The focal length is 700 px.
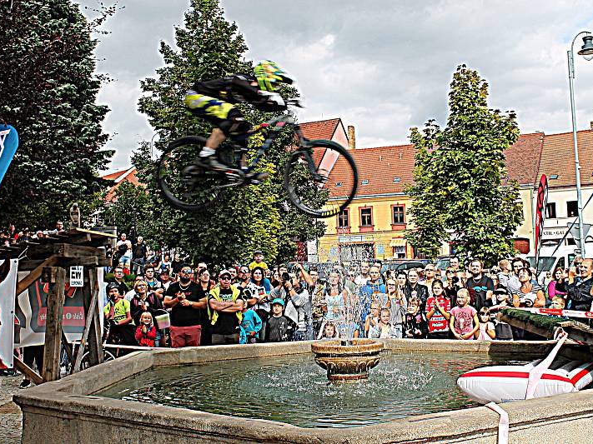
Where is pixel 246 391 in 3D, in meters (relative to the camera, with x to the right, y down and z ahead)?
(-0.59, 1.99, 8.20)

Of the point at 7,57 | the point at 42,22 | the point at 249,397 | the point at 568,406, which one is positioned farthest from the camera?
the point at 42,22

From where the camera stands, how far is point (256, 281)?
14.2 meters

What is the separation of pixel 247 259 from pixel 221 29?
25.6ft

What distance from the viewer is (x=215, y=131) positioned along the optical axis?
27.3ft

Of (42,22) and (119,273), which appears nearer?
(119,273)

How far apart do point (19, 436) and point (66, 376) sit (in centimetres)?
127

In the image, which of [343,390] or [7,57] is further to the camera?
[7,57]

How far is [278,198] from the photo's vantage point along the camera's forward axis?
3728 cm

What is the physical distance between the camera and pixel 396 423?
4.63 metres

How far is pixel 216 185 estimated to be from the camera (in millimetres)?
9574

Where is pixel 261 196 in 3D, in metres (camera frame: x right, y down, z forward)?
(-1.61, -1.19, 31.94)

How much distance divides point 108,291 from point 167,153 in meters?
4.09

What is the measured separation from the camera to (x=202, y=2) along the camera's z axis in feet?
89.2

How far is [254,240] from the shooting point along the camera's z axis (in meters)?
30.8

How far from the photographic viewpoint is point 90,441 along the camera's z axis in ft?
18.6

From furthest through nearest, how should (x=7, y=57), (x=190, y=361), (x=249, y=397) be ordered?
(x=7, y=57) > (x=190, y=361) > (x=249, y=397)

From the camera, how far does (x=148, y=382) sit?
8701mm

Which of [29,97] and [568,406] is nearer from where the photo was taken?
[568,406]

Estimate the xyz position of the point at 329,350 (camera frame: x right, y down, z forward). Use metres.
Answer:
(0.41, 1.61, 8.76)

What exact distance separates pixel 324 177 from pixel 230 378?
2.89 meters

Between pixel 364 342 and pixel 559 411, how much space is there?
4.71m

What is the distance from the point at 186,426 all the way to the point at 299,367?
5034 mm
